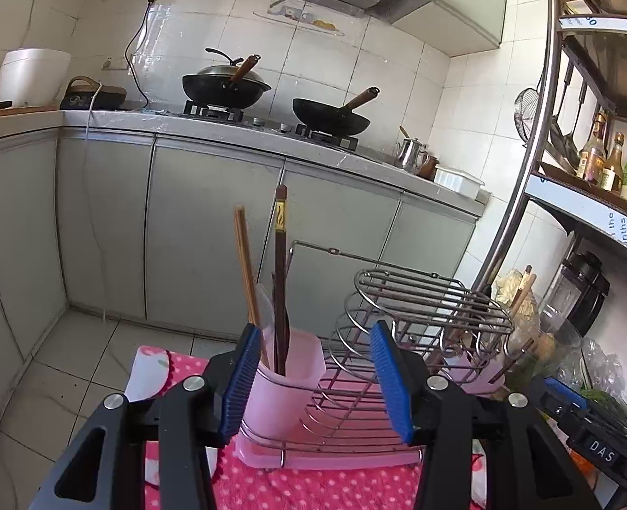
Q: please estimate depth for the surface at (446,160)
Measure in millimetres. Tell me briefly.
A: Measured from the camera, the surface at (446,160) is 1210 mm away.
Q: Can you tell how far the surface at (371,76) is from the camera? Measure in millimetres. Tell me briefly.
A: The z-distance from the camera to the surface at (371,76) is 1178 mm.
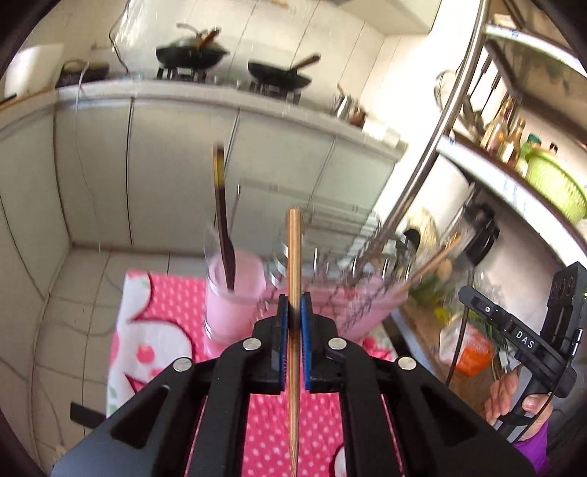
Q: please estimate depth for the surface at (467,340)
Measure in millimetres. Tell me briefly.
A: Measured from the camera, the surface at (467,340) is 338 mm away.
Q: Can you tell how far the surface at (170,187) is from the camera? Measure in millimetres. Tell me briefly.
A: The z-distance from the camera to the surface at (170,187) is 751 mm.
